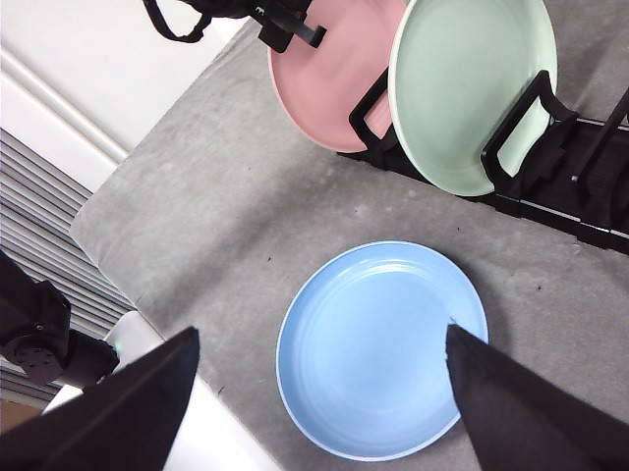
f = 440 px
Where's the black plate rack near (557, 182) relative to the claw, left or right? right
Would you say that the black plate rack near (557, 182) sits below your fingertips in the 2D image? no
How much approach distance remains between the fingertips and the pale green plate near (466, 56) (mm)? 324 millimetres
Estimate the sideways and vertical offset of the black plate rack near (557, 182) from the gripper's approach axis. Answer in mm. right by 217 millimetres, then down by 32 millimetres
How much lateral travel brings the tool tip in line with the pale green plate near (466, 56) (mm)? right by 128 millimetres
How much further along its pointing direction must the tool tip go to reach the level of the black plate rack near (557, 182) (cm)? 29.6 centimetres
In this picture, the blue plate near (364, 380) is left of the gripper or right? right
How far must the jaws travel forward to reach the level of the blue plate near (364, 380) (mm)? 220 millimetres
